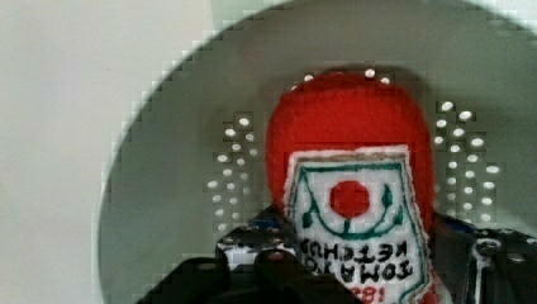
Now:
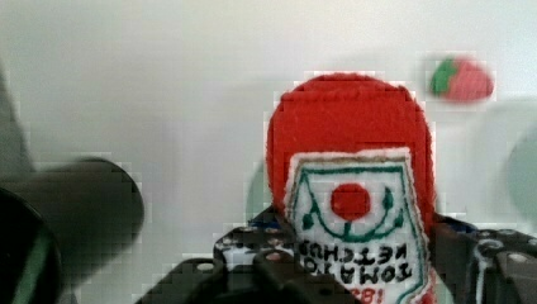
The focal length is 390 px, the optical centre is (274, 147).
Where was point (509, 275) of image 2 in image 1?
on the gripper
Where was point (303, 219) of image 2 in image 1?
moved
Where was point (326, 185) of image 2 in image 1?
moved
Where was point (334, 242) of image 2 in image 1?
moved
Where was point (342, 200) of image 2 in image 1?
moved
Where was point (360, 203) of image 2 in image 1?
moved
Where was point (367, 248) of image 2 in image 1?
moved
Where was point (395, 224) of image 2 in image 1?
moved
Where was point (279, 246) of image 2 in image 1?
on the gripper
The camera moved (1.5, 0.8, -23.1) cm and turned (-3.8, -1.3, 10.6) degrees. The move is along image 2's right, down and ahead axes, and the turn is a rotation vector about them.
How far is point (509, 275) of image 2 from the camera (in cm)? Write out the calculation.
In image 1: it moves with the camera, so can't triangulate
Depth by eye ≈ 9.8 cm
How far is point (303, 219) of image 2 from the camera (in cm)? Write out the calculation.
In image 1: it moved, so can't triangulate
Depth by eye ≈ 13.9 cm
